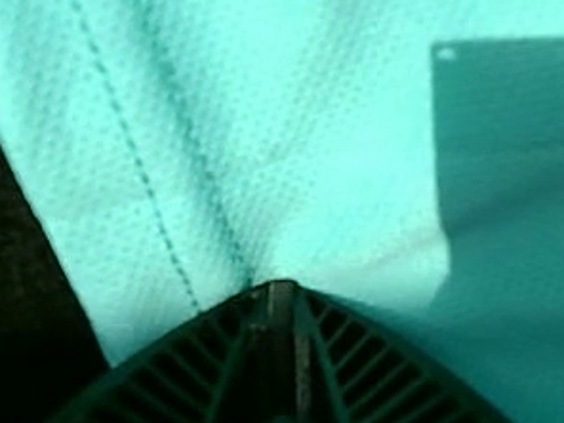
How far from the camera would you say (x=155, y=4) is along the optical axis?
111 millimetres

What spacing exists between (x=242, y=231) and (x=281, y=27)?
30 millimetres

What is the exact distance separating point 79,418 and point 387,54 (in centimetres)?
5.9

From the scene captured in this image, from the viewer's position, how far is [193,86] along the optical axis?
0.115m

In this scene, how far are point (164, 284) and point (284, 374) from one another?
21mm

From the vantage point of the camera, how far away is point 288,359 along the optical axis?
12.0cm

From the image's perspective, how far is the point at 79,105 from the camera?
0.373ft

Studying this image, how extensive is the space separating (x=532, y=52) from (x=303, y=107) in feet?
0.106

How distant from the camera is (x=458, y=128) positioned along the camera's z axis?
11.9cm

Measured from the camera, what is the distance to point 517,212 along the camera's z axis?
0.411 feet

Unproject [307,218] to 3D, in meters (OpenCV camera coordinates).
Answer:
(0.004, 0.001, 0.124)

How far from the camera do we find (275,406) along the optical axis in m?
0.123

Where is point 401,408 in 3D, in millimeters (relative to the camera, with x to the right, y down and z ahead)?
(14, 22, 100)

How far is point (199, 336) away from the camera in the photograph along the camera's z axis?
0.114 meters

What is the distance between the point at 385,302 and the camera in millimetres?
128

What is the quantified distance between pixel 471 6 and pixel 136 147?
48 mm

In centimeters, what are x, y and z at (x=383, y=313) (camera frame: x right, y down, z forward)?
(1.5, 1.5, 12.8)
